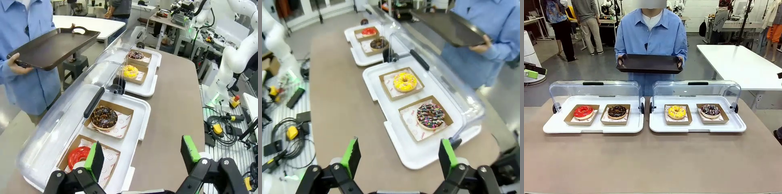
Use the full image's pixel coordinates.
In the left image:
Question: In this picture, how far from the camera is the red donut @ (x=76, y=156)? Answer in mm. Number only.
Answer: 375

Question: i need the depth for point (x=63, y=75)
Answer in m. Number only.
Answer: 1.769

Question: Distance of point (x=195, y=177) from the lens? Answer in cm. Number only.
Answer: 7.3

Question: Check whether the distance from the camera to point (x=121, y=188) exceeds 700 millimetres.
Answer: No.

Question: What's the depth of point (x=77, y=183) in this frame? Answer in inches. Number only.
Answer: 3.4

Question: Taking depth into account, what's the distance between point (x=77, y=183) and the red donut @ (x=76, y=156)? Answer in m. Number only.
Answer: 0.328

